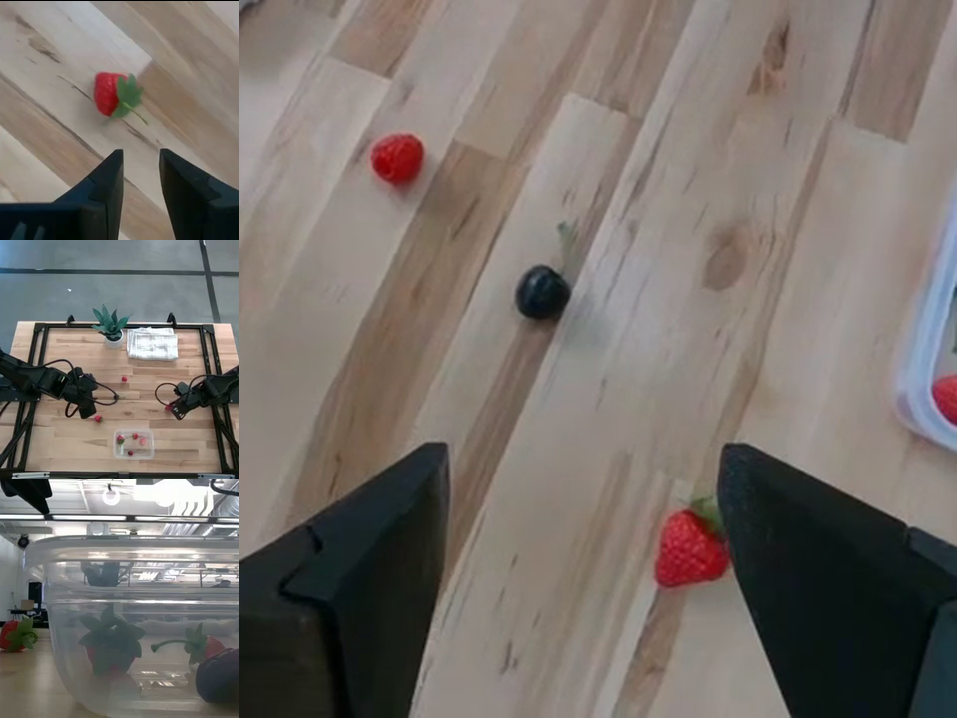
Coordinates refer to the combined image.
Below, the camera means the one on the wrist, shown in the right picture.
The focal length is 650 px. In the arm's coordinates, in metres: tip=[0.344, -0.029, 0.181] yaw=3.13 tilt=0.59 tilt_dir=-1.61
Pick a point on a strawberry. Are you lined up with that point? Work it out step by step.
Strawberry: at (692, 549)
Where the gripper would land: (554, 506)
Error right in the picture ≈ 0.056 m
Error up in the picture ≈ -0.018 m
Picture right, in the arm's axes = (cos(yaw), sin(yaw)) = (cos(3.13), sin(3.13)) = (-1.000, 0.012)
Picture up, in the arm's axes = (-sin(yaw), cos(yaw)) = (-0.012, -1.000)
Move = error right · picture right + error up · picture up = 0.056 · (-1.000, 0.012) + (-0.018) · (-0.012, -1.000) = (-0.056, 0.019) m
New position = tip + move = (0.344, -0.029) + (-0.056, 0.019) = (0.288, -0.010) m
Distance to move = √((-0.056)² + 0.019²) = 0.059 m
Lined up (within 0.02 m)? 0.059 ≥ 0.02, so no
